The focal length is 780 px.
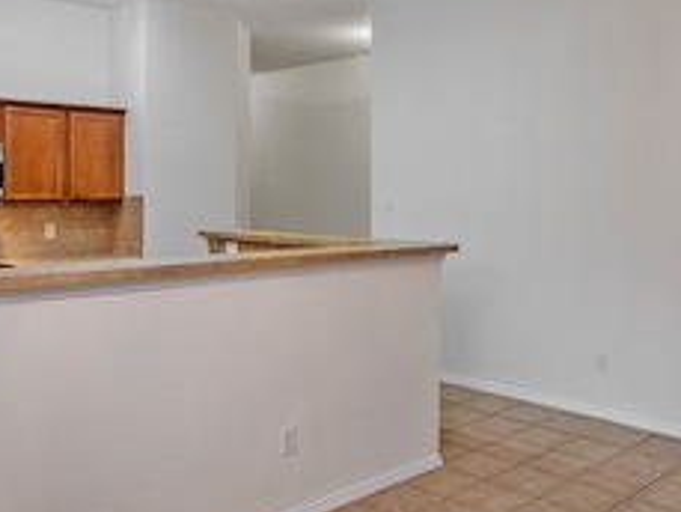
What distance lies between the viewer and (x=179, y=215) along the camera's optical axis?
6.59 metres

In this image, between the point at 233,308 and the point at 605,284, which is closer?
the point at 233,308

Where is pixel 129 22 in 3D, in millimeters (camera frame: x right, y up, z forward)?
(-1695, 1935, 6366)

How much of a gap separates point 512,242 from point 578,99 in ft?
3.54

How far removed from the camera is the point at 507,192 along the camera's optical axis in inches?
210

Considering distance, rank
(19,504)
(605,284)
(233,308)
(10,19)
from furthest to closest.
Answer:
(10,19) > (605,284) > (233,308) > (19,504)

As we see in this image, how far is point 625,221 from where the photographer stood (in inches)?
184

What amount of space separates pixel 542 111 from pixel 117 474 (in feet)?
11.4

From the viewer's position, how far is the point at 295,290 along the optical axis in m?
3.42

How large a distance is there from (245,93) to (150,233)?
1.61m

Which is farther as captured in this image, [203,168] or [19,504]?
[203,168]

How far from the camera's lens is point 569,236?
4.99 meters

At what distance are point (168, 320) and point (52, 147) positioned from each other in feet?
11.8

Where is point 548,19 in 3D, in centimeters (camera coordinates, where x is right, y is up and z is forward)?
(139, 158, 494)

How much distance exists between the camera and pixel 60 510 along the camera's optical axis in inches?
110

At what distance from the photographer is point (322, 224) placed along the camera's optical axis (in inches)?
368

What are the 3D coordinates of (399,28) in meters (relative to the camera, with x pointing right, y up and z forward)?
(0.48, 1.80, 5.93)

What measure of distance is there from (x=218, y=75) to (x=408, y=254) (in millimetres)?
3527

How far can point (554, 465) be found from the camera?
4133 mm

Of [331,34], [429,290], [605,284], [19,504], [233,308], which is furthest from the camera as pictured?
[331,34]

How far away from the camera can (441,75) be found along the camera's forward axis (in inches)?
223

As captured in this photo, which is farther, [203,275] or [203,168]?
[203,168]

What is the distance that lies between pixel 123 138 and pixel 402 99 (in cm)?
232
